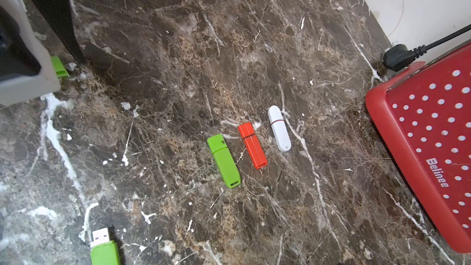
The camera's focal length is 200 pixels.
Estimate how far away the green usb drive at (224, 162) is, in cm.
21.4
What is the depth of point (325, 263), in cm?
25.0
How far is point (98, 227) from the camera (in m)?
0.184
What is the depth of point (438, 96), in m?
0.245
